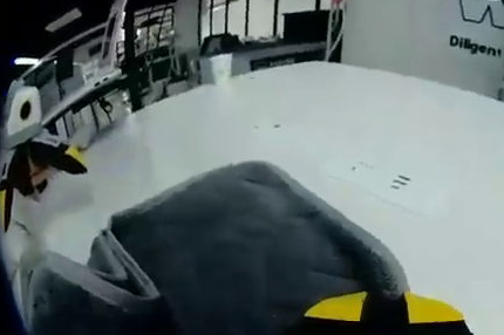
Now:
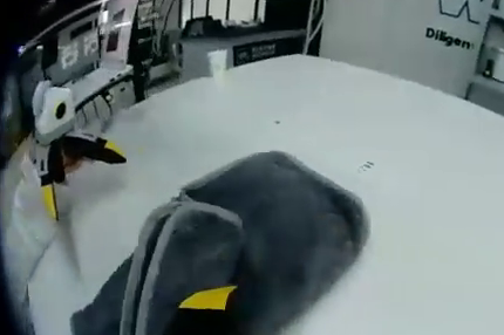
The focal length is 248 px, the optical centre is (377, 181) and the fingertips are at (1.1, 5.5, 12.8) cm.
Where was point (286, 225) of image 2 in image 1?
[256, 280]
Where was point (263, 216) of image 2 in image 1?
[221, 263]
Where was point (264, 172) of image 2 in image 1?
[232, 194]
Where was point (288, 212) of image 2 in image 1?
[263, 257]
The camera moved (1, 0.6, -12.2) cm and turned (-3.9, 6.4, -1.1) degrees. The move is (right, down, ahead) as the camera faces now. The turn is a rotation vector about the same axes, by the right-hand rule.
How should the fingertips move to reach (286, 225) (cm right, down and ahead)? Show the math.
Match in image 1: (256, 280)
Lens distortion: too large to triangulate
Depth by eye ~ 22.1 cm
Right of the camera ~ -8.6 cm
Down from the camera ~ 4.2 cm
From the fingertips = (right, down, depth) - fingertips = (-8.6, 4.2, 22.1) - (1.1, 5.5, 12.8) = (-9.7, -1.3, 9.3) cm
Would the fingertips close on that exact spot? no
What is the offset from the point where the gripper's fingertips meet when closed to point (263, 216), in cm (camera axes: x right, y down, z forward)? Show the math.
Match in image 1: (221, 263)
Lens distortion: too large to triangulate
Depth by eye ~ 22.0 cm
Right of the camera ~ -11.1 cm
Down from the camera ~ 3.4 cm
From the fingertips = (right, down, depth) - fingertips = (-11.1, 3.4, 22.0) - (1.1, 5.5, 12.8) = (-12.2, -2.1, 9.2) cm
Would the fingertips close on that exact spot? no
